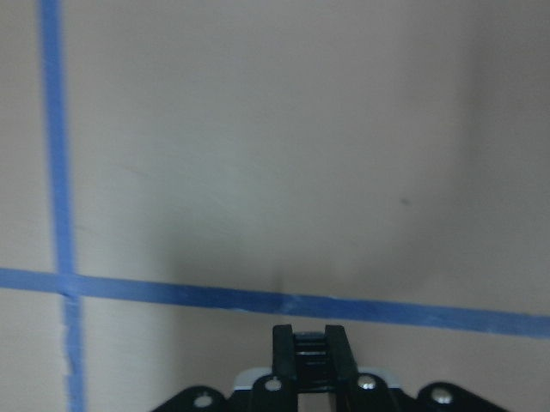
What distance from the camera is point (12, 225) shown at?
18.6 cm

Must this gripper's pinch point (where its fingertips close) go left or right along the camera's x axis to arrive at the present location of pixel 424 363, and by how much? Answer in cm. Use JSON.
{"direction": "right", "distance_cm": 5.3}

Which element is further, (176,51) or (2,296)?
(2,296)

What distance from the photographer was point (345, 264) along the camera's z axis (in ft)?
0.567

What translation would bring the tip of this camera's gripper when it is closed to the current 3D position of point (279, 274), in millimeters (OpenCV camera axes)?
(-11, -28, 16)

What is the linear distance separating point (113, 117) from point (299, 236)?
96 millimetres

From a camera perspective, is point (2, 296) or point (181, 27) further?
point (2, 296)

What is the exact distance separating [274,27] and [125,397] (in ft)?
0.604

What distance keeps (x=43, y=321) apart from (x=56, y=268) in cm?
2.9

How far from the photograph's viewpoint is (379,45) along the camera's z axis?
0.517 ft

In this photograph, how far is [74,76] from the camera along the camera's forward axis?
17.2 centimetres

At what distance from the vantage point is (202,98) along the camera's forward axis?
168mm

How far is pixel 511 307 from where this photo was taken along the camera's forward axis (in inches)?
6.64

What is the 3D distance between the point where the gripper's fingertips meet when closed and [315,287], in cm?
2.7

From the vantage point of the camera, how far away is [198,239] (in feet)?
0.584

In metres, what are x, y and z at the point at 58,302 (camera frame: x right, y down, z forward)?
(-0.104, 0.045, 0.190)

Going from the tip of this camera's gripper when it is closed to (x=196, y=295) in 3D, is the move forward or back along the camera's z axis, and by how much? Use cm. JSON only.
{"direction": "forward", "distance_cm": 2.2}

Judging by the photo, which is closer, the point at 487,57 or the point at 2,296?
the point at 487,57

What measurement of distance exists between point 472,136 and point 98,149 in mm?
158

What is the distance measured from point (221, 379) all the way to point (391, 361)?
0.259 feet

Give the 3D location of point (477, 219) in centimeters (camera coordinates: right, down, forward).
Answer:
(8.3, 0.5, 16.4)

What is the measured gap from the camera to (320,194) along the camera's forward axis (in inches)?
6.67

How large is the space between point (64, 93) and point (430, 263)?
0.174 m

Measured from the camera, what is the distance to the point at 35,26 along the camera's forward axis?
0.170m

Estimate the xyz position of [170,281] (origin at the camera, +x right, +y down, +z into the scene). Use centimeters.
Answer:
(-4.9, 3.4, 18.2)
